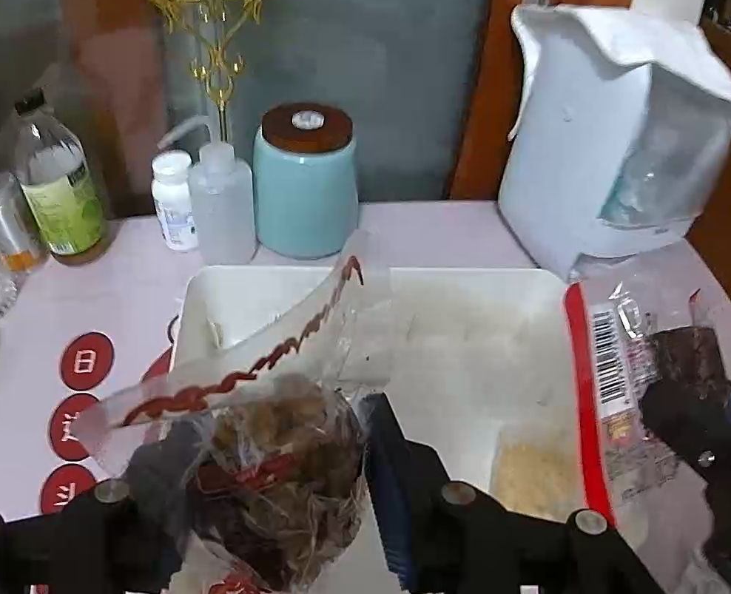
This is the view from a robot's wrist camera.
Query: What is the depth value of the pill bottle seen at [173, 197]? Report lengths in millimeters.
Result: approx. 401 millimeters
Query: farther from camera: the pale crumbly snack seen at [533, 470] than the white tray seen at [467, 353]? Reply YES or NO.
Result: NO
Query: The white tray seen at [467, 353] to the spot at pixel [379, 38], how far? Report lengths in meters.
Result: approx. 0.338 meters
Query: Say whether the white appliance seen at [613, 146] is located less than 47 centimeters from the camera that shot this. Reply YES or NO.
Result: YES
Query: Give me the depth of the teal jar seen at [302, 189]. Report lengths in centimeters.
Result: approx. 40.9 centimeters
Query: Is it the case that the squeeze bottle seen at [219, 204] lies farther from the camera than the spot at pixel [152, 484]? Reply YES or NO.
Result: YES
